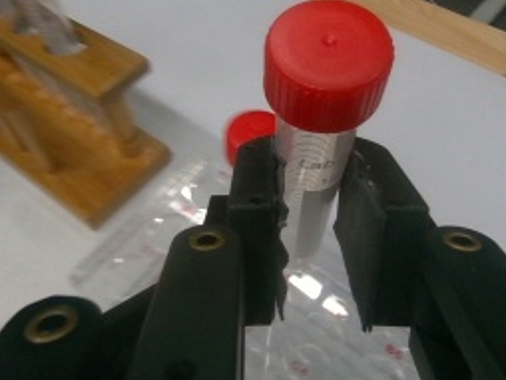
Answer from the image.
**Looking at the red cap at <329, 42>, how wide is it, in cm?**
That'd be about 2.0 centimetres.

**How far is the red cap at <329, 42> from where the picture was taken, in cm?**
Somewhere near 6.7 centimetres.

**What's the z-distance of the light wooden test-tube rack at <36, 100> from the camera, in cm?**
The light wooden test-tube rack at <36, 100> sits about 30.3 centimetres away.

